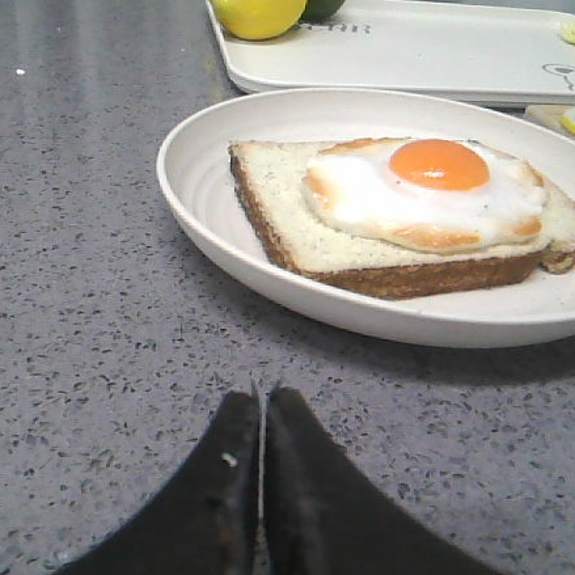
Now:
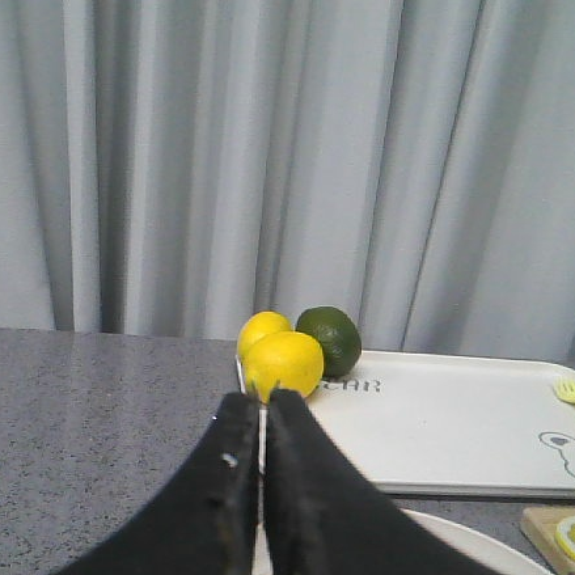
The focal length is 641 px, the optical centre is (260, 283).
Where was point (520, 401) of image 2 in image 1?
[523, 42]
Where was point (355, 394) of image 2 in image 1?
[342, 34]
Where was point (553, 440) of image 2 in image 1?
[557, 70]
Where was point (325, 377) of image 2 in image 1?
[307, 19]
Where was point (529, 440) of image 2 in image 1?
[532, 69]
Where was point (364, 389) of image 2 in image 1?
[352, 31]
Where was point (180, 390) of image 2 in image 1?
[140, 27]
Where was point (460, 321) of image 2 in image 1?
out of view
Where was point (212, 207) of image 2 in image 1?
out of view
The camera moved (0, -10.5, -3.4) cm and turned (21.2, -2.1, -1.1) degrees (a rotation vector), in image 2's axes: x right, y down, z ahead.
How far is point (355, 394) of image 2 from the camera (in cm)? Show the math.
In image 1: (342, 34)
Lens distortion: small
Without the rotation = (342, 34) rotated by (-21.2, 2.1, 1.1) degrees = (362, 284)
Parallax in y = 284 - 394 = -110 px
Pixels from centre = 284 - 283 = 1 px
Depth = (focal length * move down - pixels from centre * move ahead) / parallax = (641 * (-10.5) - 1 * (-3.4)) / (-110) = (-6730.5 - (-3.4)) / (-110) = -6727.1 / (-110) = 61.2 cm
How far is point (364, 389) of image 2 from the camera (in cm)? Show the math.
In image 1: (352, 31)
Lens distortion: small
Without the rotation = (352, 31) rotated by (-21.2, 2.1, 1.1) degrees = (371, 281)
Parallax in y = 281 - 389 = -108 px
Pixels from centre = 281 - 283 = -2 px
Depth = (focal length * move down - pixels from centre * move ahead) / parallax = (641 * (-10.5) - (-2) * (-3.4)) / (-108) = (-6730.5 - 6.8) / (-108) = -6737.3 / (-108) = 62.4 cm
